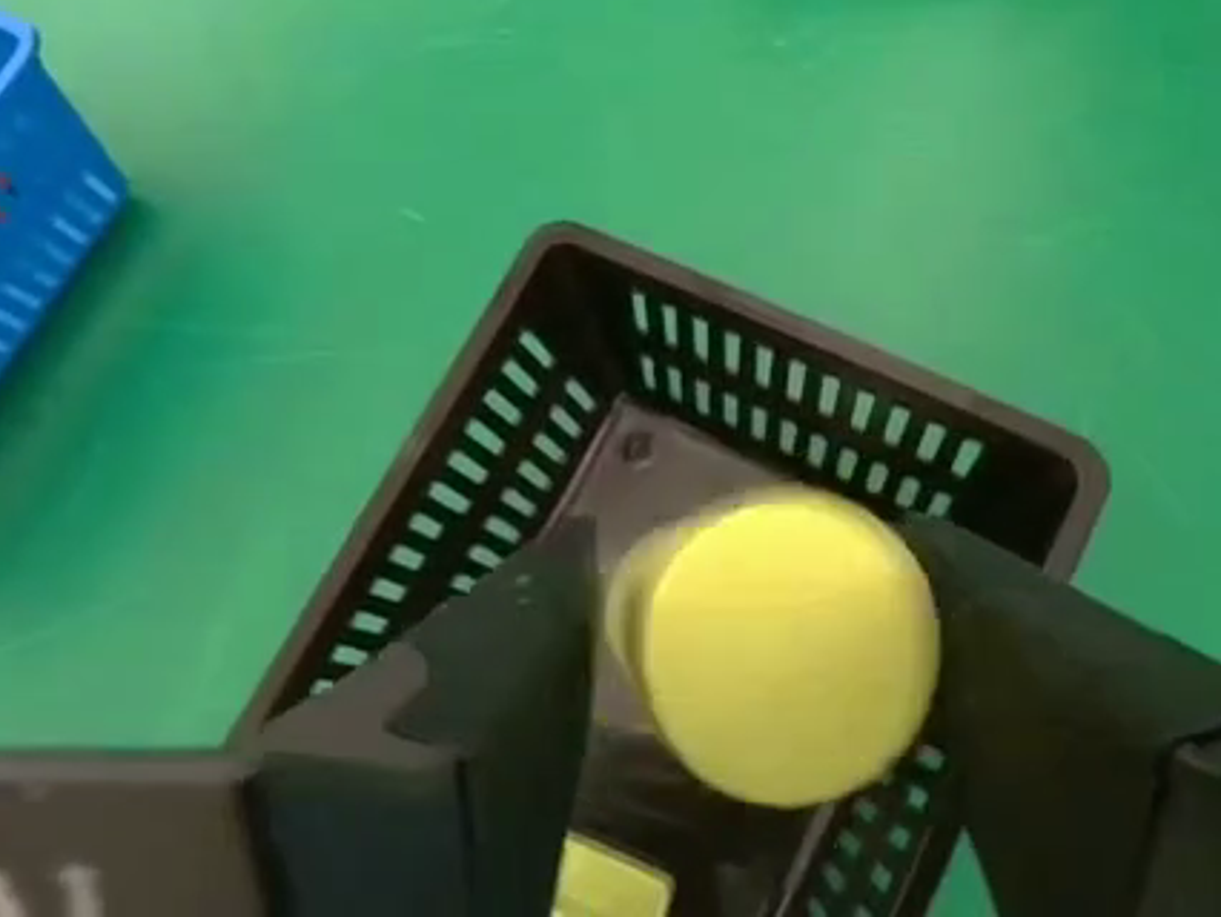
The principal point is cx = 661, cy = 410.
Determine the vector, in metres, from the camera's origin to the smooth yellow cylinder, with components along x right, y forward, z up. (0.010, 0.082, -0.020)
